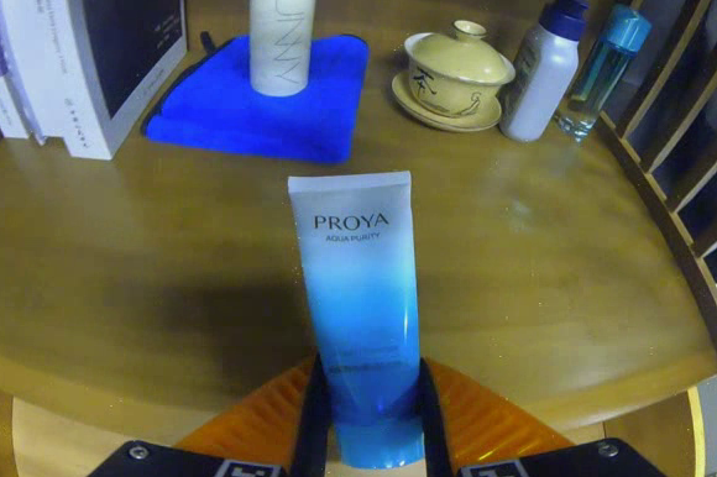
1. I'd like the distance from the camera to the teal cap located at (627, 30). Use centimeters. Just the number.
24
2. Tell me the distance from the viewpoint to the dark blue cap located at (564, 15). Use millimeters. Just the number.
219
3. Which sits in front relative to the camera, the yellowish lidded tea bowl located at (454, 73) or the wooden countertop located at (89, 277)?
wooden countertop
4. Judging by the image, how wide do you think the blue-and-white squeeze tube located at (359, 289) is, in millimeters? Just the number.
33
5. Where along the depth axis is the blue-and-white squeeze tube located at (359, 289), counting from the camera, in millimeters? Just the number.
119
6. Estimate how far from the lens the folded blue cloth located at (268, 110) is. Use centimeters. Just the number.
25
